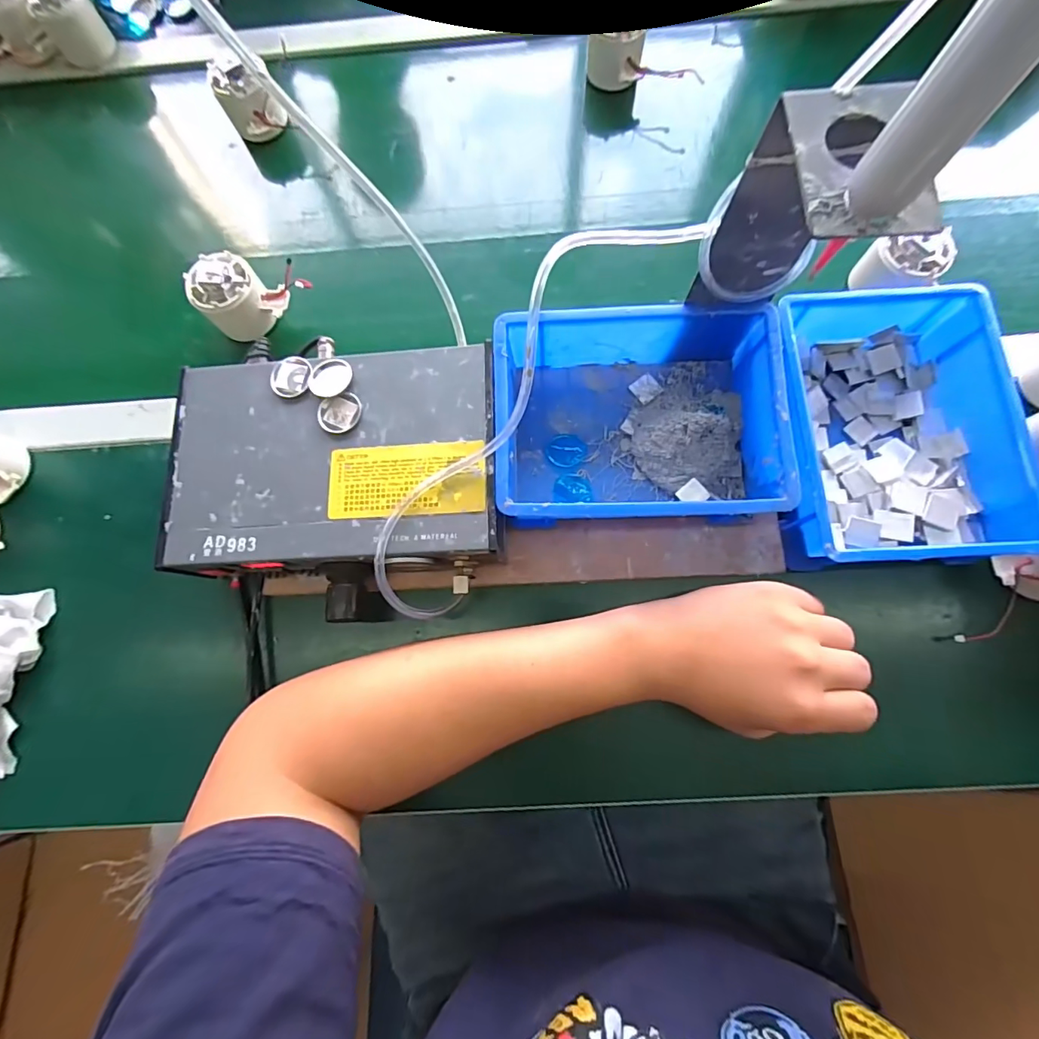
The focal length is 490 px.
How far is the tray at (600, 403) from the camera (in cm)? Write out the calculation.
Opposite edges: (494, 414), (790, 416)
True size ~ 21.8 cm
Size in the image = sqrt((790 - 494)**2 + (416 - 414)**2) = 296 px
Depth = focal length * true size / size in the image = 490 * 21.8 / 296 = 36.1 cm
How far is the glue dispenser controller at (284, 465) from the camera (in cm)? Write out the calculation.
Opposite edges: (168, 476), (493, 478)
True size ~ 24.0 cm
Size in the image = sqrt((493 - 168)**2 + (478 - 476)**2) = 325 px
Depth = focal length * true size / size in the image = 490 * 24.0 / 325 = 36.2 cm
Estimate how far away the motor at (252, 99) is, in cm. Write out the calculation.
Opposite edges: (209, 62), (276, 138)
True size ~ 10.0 cm
Size in the image = sqrt((276 - 209)**2 + (138 - 62)**2) = 101 px
Depth = focal length * true size / size in the image = 490 * 10.0 / 101 = 48.5 cm
